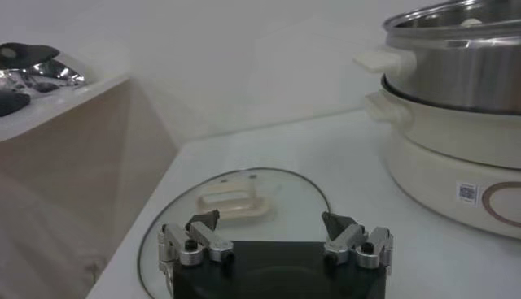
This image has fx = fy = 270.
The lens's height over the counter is 10.4 inches.
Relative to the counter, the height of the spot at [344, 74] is 3.7 inches.
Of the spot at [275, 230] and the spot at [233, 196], the spot at [275, 230] is lower.
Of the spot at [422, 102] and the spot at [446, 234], the spot at [422, 102] is higher.
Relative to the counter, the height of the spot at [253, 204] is 1.2 inches.
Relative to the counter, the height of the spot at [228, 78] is 5.4 inches.
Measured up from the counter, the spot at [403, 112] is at 5.1 inches.
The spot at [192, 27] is 10.2 inches above the counter.
